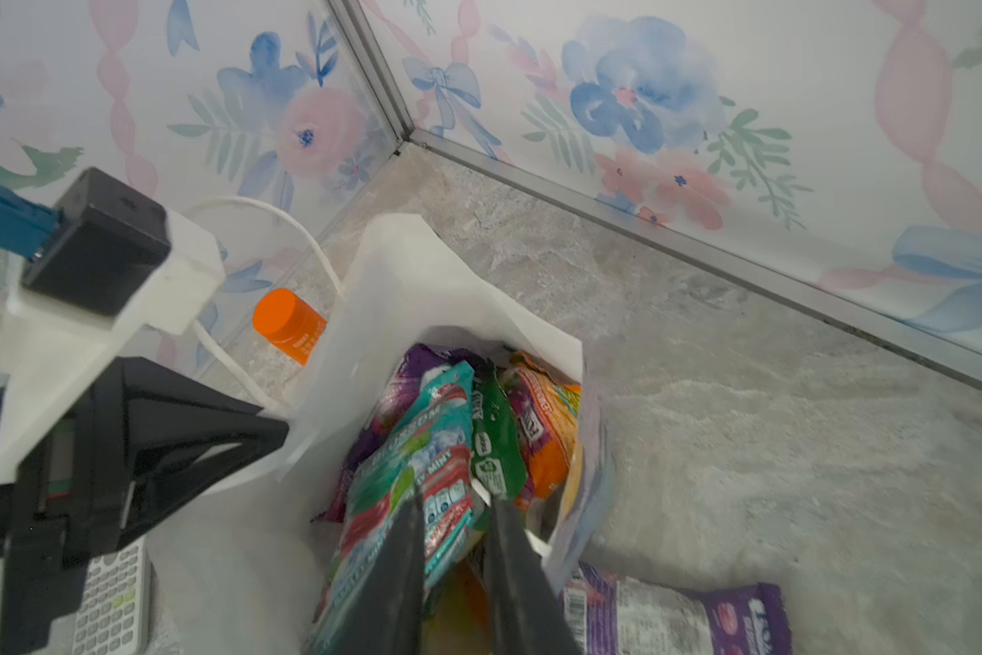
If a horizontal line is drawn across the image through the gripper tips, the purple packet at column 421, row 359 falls above it.
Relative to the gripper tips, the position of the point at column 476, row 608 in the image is lower.
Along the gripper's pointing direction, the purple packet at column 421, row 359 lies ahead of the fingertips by 8.3 inches.
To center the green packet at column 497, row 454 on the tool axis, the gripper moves 1.0 inches to the right and 4.9 inches down.
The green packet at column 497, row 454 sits 7.2 inches from the gripper's fingertips.
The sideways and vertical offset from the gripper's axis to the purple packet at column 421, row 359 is 0.9 inches to the left and 4.8 inches down.
